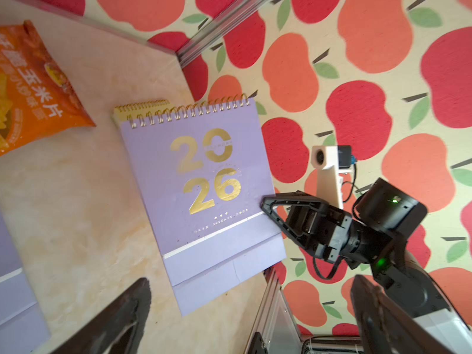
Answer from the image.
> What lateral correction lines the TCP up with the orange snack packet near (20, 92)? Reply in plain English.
The left/right gap between the gripper fingers and the orange snack packet near (20, 92) measures 24.5 centimetres left.
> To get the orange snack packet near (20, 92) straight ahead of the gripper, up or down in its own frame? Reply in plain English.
In the gripper's own frame, pointing straight at the orange snack packet near (20, 92) requires the gripper to move up.
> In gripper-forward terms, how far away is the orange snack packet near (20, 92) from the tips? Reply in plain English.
The fingertips would draw even with the orange snack packet near (20, 92) after a forward move of 16.5 centimetres.
